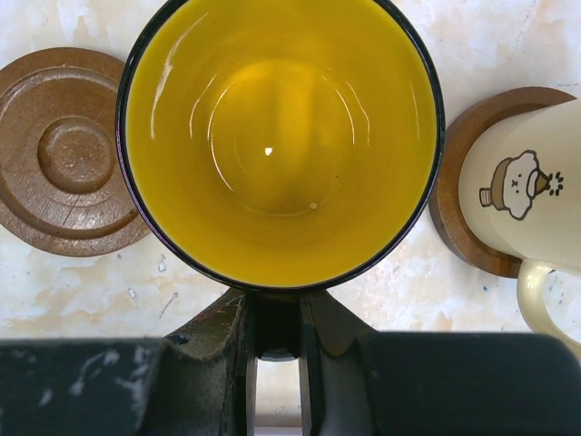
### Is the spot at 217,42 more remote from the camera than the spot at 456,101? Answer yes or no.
no

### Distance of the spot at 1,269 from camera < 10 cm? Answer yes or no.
no

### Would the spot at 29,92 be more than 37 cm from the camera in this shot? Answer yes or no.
no

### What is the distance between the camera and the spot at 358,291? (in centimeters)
Somewhere near 21.4 cm.

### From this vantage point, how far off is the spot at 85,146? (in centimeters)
18.9 cm.

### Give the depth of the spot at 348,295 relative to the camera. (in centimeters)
Depth: 21.4 cm.

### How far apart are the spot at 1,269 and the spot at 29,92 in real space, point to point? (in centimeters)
10.0 cm or so.

